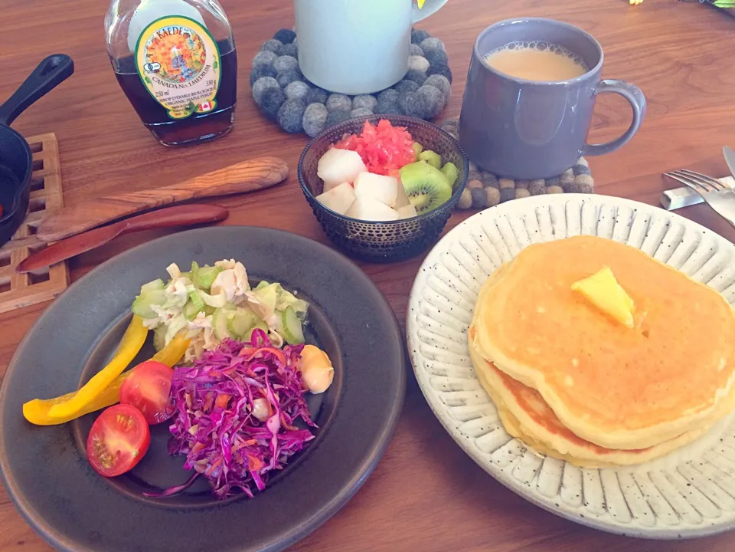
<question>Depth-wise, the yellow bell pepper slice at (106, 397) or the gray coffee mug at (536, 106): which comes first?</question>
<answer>The yellow bell pepper slice</answer>
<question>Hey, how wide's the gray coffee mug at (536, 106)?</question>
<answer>122 millimetres</answer>
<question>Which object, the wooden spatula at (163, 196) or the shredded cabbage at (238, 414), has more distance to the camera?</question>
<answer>The wooden spatula</answer>
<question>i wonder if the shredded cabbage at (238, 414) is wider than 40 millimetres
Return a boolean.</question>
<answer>True</answer>
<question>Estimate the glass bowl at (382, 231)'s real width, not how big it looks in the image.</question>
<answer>106 millimetres</answer>
